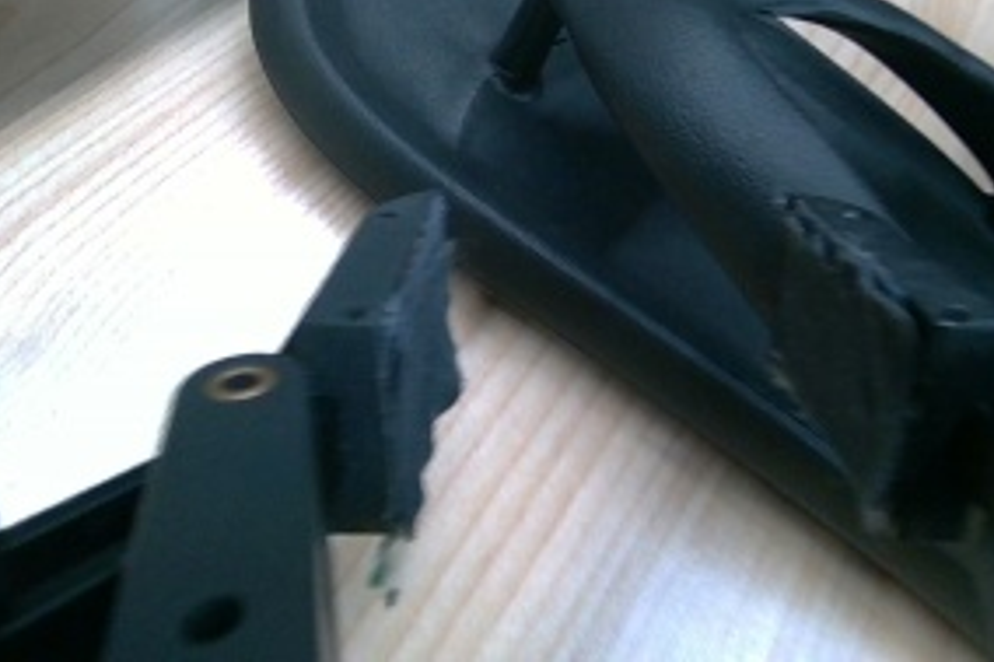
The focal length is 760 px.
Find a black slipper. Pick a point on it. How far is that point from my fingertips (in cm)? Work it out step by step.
Where the fingertips would meet: pixel (606, 255), depth ≈ 11.2 cm
Black slipper: pixel (547, 64), depth ≈ 15.9 cm
Forward = object depth − fingertip depth = 15.9 − 11.2 = 4.7 cm
Right of the fingertips ≈ -0.8 cm
Down from the fingertips ≈ -3.9 cm
Total distance = √(forward² + right² + down²) = √(4.7² + (-0.8)² + (-3.9)²) = 6.2 cm
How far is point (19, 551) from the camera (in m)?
0.06
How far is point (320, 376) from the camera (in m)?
0.07
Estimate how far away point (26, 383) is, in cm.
12.0
